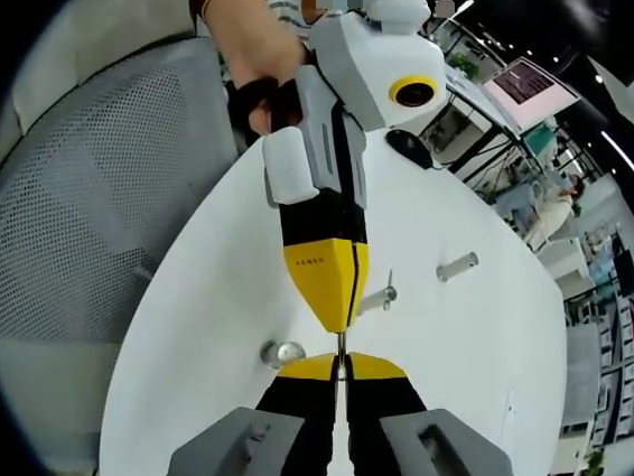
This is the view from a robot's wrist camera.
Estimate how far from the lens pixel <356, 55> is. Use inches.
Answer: Roughly 3.4 in.
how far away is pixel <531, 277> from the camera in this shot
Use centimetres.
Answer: About 46.2 cm.
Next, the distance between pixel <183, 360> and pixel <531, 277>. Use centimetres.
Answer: approx 78.5 cm
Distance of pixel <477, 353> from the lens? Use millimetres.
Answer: It's roughly 273 mm from the lens.
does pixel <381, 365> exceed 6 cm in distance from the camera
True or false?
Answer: True
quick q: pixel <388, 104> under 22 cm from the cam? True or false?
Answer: True
